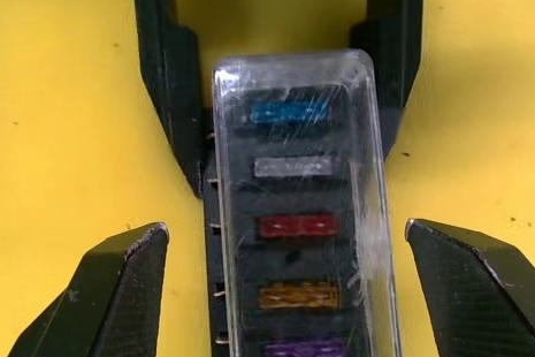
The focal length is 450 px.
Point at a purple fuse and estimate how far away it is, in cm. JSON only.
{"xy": [288, 354], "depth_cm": 11.2}
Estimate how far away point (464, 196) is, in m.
0.145
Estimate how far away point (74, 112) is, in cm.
14.2
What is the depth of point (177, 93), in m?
0.122
